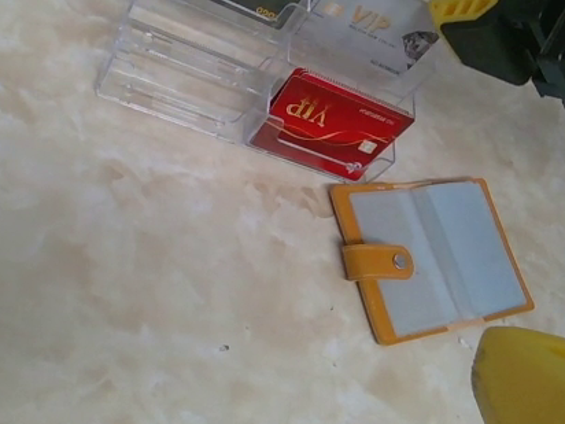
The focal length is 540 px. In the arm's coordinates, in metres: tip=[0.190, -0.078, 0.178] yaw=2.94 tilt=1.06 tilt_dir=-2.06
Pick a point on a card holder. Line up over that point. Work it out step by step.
Card holder: pixel (432, 258)
Spot straight below the gripper: (24, 419)
Error right in the picture ≈ 0.249 m
Error up in the picture ≈ 0.107 m
Picture right, in the arm's axes = (cos(yaw), sin(yaw)) = (cos(2.94), sin(2.94)) = (-0.980, 0.200)
Picture up, in the arm's axes = (-sin(yaw), cos(yaw)) = (-0.200, -0.980)
Move = error right · picture right + error up · picture up = 0.249 · (-0.980, 0.200) + 0.107 · (-0.200, -0.980) = (-0.265, -0.055) m
Goal = tip + move = (0.190, -0.078) + (-0.265, -0.055) = (-0.075, -0.133) m
Length of the move = √((-0.265)² + (-0.055)²) = 0.271 m
Lined up already (within 0.02 m)? 0.271 ≥ 0.02, so no
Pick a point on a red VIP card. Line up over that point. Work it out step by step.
Red VIP card: pixel (335, 118)
Spot straight below the gripper: (24, 419)
Error right in the picture ≈ 0.154 m
Error up in the picture ≈ 0.174 m
Picture right, in the arm's axes = (cos(yaw), sin(yaw)) = (cos(2.94), sin(2.94)) = (-0.980, 0.200)
Picture up, in the arm's axes = (-sin(yaw), cos(yaw)) = (-0.200, -0.980)
Move = error right · picture right + error up · picture up = 0.154 · (-0.980, 0.200) + 0.174 · (-0.200, -0.980) = (-0.186, -0.140) m
Goal = tip + move = (0.190, -0.078) + (-0.186, -0.140) = (0.004, -0.218) m
Length of the move = √((-0.186)² + (-0.140)²) = 0.233 m
Lined up already (within 0.02 m)? 0.233 ≥ 0.02, so no
